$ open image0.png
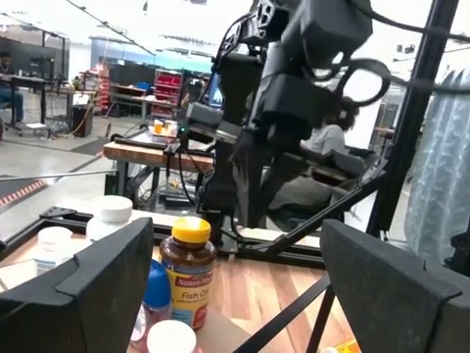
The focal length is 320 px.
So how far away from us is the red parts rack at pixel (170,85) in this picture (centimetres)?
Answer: 495 centimetres
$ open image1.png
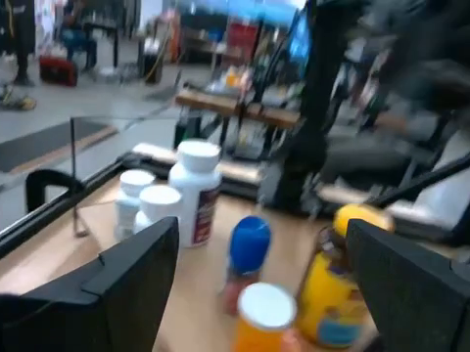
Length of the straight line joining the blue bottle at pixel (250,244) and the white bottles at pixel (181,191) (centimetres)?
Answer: 12 centimetres
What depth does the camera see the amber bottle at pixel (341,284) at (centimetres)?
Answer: 30 centimetres
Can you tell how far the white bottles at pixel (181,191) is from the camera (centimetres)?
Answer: 39 centimetres
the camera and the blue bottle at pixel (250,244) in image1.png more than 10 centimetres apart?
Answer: Yes
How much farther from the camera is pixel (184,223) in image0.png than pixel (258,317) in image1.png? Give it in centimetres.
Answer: 13 centimetres
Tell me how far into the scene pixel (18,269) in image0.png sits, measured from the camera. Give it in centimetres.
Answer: 51 centimetres
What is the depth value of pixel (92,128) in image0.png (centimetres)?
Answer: 526 centimetres
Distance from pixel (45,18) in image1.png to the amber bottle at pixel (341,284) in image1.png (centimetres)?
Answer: 568 centimetres
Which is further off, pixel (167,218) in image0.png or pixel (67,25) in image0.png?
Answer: Pixel (67,25) in image0.png
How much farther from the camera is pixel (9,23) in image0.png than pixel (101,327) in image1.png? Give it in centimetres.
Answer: 460 centimetres
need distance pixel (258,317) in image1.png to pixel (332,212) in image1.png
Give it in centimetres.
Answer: 44 centimetres
